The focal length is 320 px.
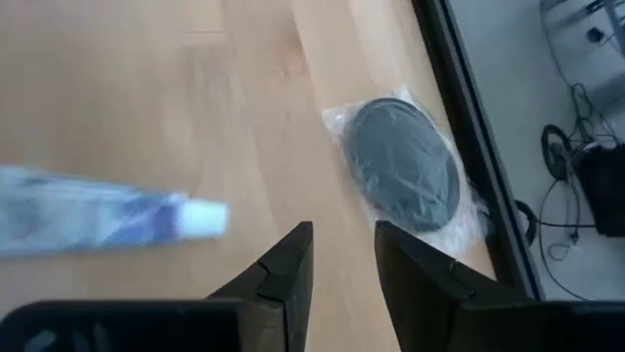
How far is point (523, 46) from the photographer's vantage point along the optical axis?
1.950 m

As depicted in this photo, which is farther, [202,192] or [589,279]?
[589,279]

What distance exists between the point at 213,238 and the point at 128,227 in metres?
0.042

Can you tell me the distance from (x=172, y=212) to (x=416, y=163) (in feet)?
0.512

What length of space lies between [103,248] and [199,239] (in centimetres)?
4.2

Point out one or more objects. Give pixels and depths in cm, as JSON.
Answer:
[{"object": "tube", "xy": [101, 219], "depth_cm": 13.4}]

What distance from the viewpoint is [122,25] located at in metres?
0.171

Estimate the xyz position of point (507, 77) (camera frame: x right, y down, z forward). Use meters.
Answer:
(1.093, -0.555, 1.801)

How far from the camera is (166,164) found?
0.165 meters

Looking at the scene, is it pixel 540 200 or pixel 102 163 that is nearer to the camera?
pixel 102 163

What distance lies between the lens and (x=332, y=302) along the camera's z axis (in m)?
0.185

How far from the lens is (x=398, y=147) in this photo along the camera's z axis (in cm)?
21.7

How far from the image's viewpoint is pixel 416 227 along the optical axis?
0.699ft

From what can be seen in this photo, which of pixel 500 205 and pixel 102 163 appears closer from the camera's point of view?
pixel 102 163

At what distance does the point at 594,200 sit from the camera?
179.6cm

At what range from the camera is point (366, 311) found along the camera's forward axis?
0.193m

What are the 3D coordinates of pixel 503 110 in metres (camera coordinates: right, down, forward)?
(1.019, -0.348, 1.715)

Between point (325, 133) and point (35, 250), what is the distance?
0.514 feet
